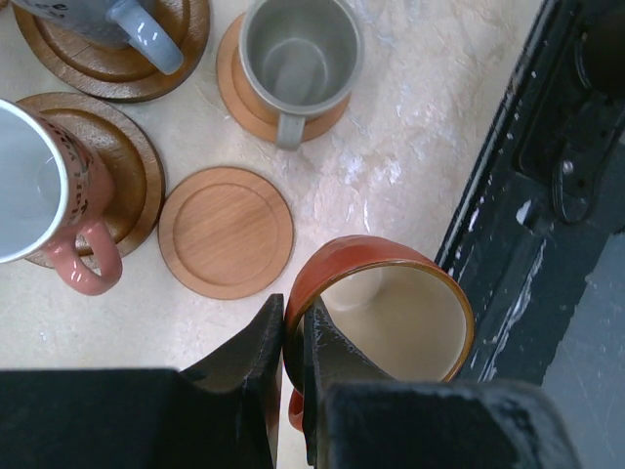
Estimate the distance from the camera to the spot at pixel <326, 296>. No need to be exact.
Roughly 17 centimeters.
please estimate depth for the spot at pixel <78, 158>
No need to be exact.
Roughly 17 centimeters.
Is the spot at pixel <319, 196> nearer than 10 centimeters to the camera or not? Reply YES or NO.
NO.
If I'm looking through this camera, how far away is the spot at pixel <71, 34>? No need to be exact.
Roughly 22 centimeters.
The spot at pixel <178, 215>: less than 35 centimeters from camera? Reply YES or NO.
YES.
